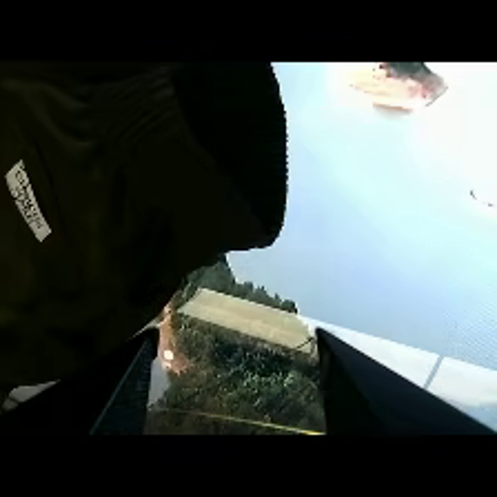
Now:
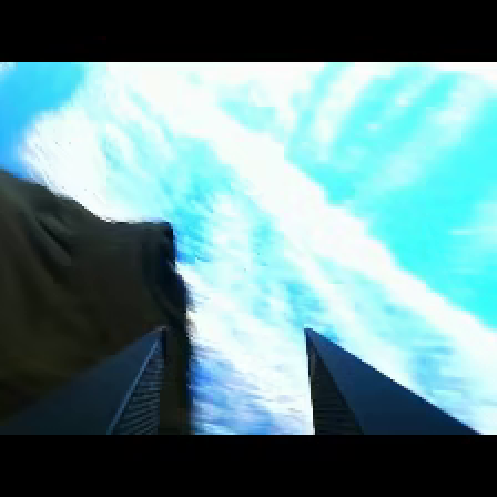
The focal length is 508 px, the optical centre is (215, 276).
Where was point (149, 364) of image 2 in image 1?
on the gripper
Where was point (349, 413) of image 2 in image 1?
on the gripper
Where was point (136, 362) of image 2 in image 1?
on the gripper
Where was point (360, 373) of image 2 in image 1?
on the gripper
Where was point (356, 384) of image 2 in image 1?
on the gripper
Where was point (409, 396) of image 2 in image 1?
on the gripper
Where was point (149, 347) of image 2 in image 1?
on the gripper
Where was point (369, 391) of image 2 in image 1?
on the gripper
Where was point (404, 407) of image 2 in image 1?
on the gripper
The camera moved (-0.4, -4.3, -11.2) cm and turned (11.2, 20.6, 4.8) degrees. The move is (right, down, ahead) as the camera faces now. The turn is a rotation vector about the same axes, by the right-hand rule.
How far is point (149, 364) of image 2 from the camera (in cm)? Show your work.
Match in image 1: it moves with the camera, so can't triangulate
Depth ~ 14.2 cm
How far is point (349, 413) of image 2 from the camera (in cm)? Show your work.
Match in image 1: it moves with the camera, so can't triangulate
Depth ~ 12.0 cm
